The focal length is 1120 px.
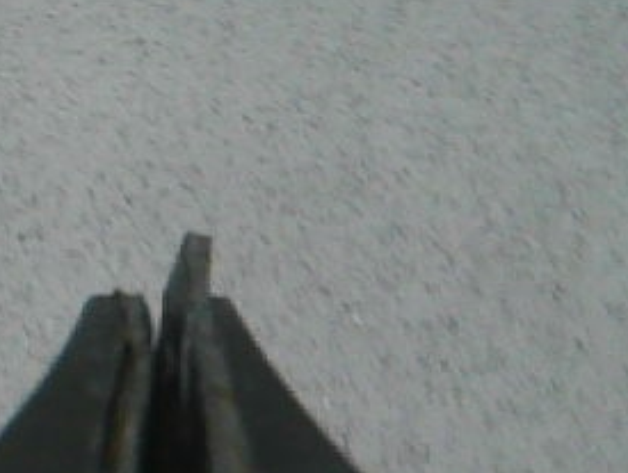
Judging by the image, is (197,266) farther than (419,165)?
No

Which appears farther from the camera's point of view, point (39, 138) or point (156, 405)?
point (39, 138)

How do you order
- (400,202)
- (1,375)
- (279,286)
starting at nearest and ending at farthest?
(1,375) → (279,286) → (400,202)

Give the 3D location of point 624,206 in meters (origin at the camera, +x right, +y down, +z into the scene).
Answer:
(0.119, -0.013, 0.455)

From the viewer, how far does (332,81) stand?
1.621 feet

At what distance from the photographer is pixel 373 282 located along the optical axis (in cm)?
41.5

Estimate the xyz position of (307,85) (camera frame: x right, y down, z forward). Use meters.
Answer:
(-0.003, -0.066, 0.490)

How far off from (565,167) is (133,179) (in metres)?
0.174

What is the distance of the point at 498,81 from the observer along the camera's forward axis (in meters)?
0.505

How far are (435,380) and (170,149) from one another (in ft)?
0.468

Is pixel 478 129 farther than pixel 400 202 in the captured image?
Yes

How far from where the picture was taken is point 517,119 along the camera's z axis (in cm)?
48.7

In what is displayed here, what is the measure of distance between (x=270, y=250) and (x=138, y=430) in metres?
0.317

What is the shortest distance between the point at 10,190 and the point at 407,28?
20.6cm

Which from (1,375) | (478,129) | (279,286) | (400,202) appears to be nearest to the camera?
(1,375)

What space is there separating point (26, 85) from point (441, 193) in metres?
0.182

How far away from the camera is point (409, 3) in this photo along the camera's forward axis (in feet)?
1.774

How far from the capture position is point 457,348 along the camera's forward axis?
39.9 centimetres

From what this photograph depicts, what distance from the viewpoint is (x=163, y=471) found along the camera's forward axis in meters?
0.111

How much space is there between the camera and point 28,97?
0.468 metres

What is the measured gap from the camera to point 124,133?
0.456 meters

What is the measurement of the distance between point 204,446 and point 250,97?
1.300ft

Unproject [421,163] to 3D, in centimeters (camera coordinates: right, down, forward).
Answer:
(4.3, -3.0, 46.2)
